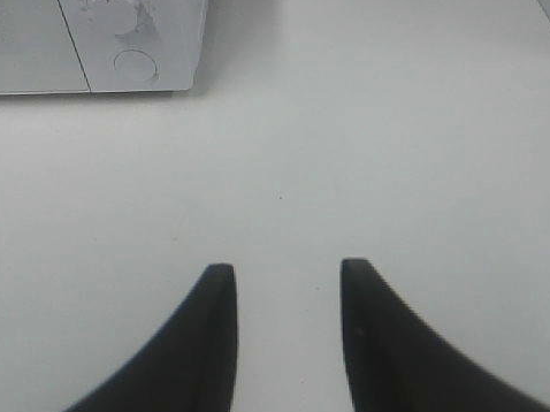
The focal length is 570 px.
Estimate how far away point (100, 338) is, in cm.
37.7
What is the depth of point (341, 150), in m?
0.487
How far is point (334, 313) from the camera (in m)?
0.386
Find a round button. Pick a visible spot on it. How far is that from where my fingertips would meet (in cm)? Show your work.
Where the fingertips would meet: pixel (281, 301), depth ~ 12.0 cm
Round button: pixel (136, 67), depth ~ 49.8 cm
Ahead = object depth - fingertip depth = 49.8 - 12.0 = 37.8 cm
Right of the fingertips ~ -12.5 cm
Down from the fingertips ~ -10.4 cm
Straight-line distance = sqrt(ahead**2 + right**2 + down**2) = sqrt(37.8**2 + (-12.5)**2 + (-10.4)**2) = 41.1 cm
